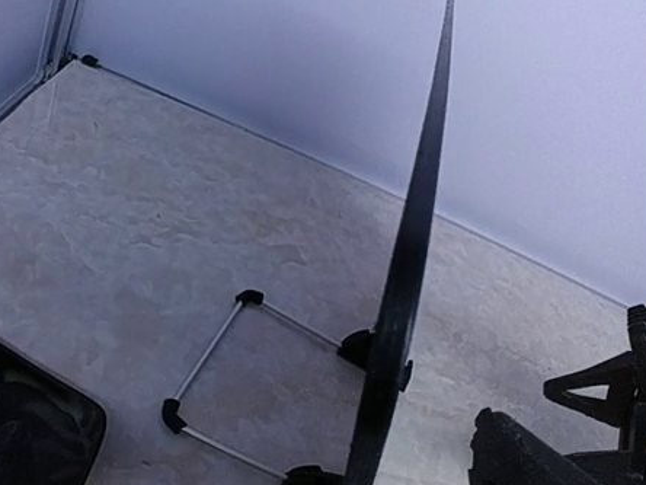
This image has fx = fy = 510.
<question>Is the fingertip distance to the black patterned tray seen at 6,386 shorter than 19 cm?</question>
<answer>no</answer>
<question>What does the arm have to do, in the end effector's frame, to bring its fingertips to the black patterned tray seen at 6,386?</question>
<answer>left 15.6 cm, down 14.9 cm, forward 14.5 cm</answer>
